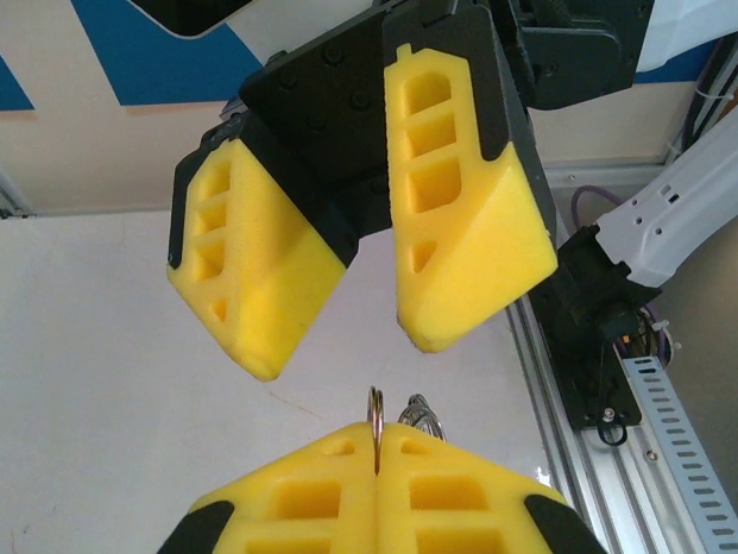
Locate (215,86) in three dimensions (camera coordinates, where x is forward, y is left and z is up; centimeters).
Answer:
(59.6, 19.7, 24.5)

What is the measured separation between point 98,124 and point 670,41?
66.5 centimetres

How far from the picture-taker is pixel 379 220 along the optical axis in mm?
167

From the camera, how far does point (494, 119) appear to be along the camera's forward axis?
0.086 m

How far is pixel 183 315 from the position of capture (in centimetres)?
55.5

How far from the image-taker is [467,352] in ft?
1.691

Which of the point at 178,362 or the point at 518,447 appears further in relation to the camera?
the point at 178,362

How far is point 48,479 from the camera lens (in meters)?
0.441

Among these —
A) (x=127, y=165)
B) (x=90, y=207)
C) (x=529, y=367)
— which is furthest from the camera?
(x=90, y=207)

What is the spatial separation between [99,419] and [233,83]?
42.3cm

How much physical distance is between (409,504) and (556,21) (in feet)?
0.644

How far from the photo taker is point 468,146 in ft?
0.287

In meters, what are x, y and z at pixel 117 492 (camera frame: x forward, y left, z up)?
(0.432, 0.234, -0.200)

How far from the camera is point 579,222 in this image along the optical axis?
0.636 meters

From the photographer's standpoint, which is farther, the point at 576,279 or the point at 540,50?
the point at 576,279

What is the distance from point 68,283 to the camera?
1.931 feet

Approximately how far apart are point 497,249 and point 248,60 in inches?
22.71
